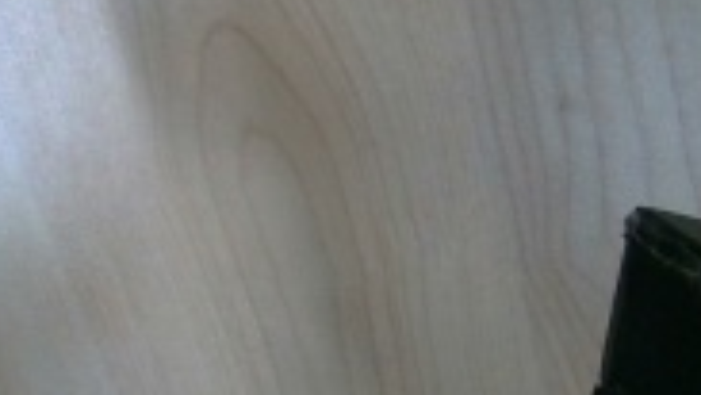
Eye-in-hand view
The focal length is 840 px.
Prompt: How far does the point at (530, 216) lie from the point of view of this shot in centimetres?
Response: 18.0 cm

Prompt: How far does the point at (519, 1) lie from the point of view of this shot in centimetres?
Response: 16.7 cm

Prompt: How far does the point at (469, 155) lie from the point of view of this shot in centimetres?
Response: 17.4 cm

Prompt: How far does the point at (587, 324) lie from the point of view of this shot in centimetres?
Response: 19.0 cm

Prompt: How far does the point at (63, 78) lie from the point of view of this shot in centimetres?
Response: 15.6 cm

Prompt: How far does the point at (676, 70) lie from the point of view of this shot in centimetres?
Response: 17.5 cm

